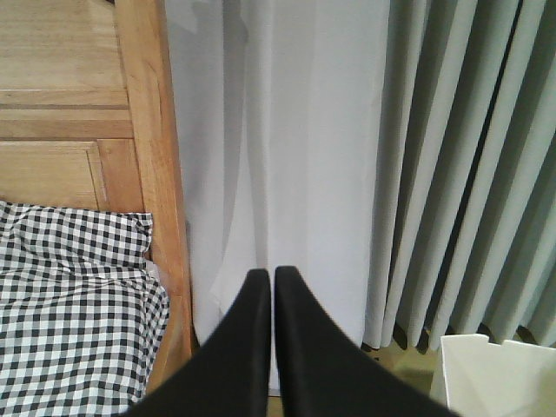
**How far off is the bin at x=495, y=378 from whoever took this picture? Give it in millimeters.**
761 mm

**What's the distance to the spot at x=272, y=61 from the camera position? Give it in millimeters.**
758 mm

**Please estimate how far the check bedding at x=70, y=304 lies from the pale curtain panel at x=287, y=130. Give it in millimeters.**
475 mm

**The check bedding at x=70, y=304 and the pale curtain panel at x=287, y=130: which one is nearer to the camera?**
the check bedding

**Checking: how far is the spot at x=546, y=350 from my camera right now? Give it in millimeters.**
725 mm

**How far from the camera would you say the spot at x=229, y=251 is? Give it in millimeters.**
956 mm

